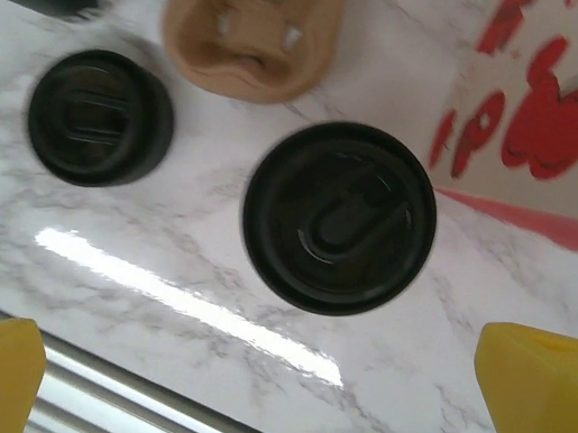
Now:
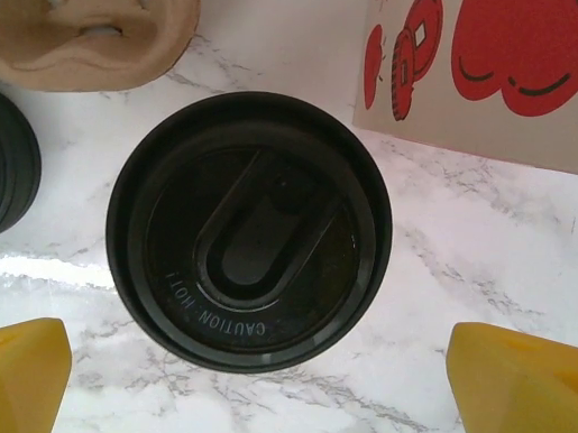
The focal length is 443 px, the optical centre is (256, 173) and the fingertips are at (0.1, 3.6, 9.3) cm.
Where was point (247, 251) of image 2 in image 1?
[337, 222]
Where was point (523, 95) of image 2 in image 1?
[542, 168]
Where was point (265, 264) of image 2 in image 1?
[346, 234]
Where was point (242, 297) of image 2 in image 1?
[325, 250]
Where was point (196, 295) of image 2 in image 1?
[296, 241]
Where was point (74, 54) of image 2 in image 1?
[234, 70]
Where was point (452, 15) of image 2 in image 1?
[509, 112]
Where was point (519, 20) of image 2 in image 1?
[549, 123]
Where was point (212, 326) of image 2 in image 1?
[301, 265]
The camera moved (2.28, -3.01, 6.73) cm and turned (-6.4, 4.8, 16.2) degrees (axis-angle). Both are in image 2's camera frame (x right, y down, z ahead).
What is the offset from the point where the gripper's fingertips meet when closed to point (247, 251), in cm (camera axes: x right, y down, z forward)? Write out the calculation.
Same point in image 1: (337, 222)
Lens distortion: small
With the camera's turn undone = (337, 222) rotated by (6.4, -4.8, -16.2) degrees = (303, 154)
Disparity in y = 154 - 251 = -97 px
Pixels from centre = 154 - 173 = -19 px
Depth = (focal length * move down - pixels from centre * move ahead) / disparity = (443 * (-3.01) - (-19) * 6.73) / (-97) = (-1333.43 - (-127.87)) / (-97) = -1205.56 / (-97) = 12.4 cm
Right of the camera = (x - centre x) * depth / focal length = (247 - 256) * 12.4 / 443 = -0.3 cm
Down from the camera = (y - centre y) * depth / focal length = (251 - 173) * 12.4 / 443 = 2.2 cm
From the fingertips = (right, down, depth) - fingertips = (-0.3, 2.2, 12.4) - (0.1, 3.6, 9.3) = (-0.4, -1.4, 3.1) cm
Between the fingers? no
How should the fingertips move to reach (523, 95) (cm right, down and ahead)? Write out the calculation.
Same point in image 1: (542, 168)
Lens distortion: small
With the camera's turn undone = (542, 168) rotated by (6.4, -4.8, -16.2) degrees = (478, 48)
Disparity in y = 48 - 95 = -47 px
Pixels from centre = 48 - 173 = -125 px
Depth = (focal length * move down - pixels from centre * move ahead) / disparity = (443 * (-3.01) - (-125) * 6.73) / (-47) = (-1333.43 - (-841.25)) / (-47) = -492.18 / (-47) = 10.5 cm
Right of the camera = (x - centre x) * depth / focal length = (523 - 256) * 10.5 / 443 = 6.3 cm
Down from the camera = (y - centre y) * depth / focal length = (95 - 173) * 10.5 / 443 = -1.8 cm
From the fingertips = (right, down, depth) - fingertips = (6.3, -1.8, 10.5) - (0.1, 3.6, 9.3) = (6.2, -5.4, 1.2) cm
Between the fingers? no
